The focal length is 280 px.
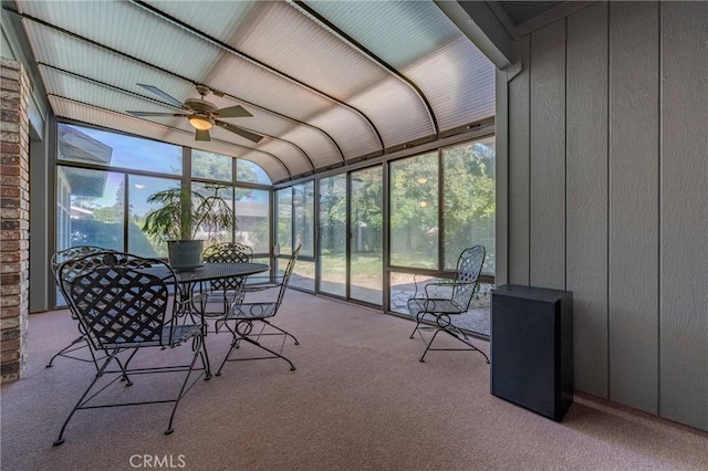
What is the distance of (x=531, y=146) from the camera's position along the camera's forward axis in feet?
6.94

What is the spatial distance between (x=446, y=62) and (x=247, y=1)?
1754 millimetres

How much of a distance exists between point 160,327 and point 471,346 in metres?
2.58

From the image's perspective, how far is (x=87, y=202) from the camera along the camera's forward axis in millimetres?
4434

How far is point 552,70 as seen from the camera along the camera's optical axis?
6.64 feet

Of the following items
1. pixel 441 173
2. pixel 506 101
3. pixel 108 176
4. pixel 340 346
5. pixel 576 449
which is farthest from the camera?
pixel 108 176

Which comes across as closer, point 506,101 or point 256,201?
point 506,101

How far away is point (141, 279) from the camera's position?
63.1 inches

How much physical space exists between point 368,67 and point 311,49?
1.97ft

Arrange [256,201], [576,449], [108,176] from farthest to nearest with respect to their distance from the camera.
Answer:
[256,201] > [108,176] > [576,449]

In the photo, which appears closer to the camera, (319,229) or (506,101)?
(506,101)

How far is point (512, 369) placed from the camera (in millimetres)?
1833

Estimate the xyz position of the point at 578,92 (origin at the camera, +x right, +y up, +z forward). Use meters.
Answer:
(1.56, 1.00, 1.93)

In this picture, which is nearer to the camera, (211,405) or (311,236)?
(211,405)

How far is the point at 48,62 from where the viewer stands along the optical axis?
289 centimetres

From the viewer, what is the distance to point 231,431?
156 centimetres

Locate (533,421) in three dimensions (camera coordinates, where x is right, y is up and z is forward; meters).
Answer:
(1.08, -1.12, 1.66)

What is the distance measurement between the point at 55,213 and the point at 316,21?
4.73 meters

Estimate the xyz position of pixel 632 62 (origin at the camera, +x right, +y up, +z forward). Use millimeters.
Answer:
(1746, 1087, 1737)

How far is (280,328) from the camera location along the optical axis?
10.3 feet

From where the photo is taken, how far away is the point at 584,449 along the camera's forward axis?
144 cm

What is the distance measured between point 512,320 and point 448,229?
170cm

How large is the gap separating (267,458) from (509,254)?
2111mm
